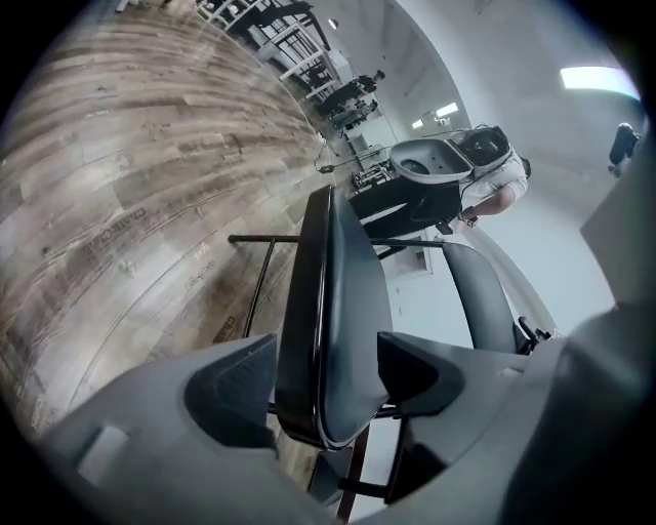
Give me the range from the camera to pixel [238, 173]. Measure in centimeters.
59 cm

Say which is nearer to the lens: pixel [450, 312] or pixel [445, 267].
pixel [450, 312]

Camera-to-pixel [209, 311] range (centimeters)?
37 cm

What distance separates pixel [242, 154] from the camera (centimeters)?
63 cm

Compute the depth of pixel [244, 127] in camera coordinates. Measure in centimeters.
68 cm

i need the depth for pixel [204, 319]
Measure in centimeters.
35 cm

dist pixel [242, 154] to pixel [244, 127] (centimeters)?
26 cm

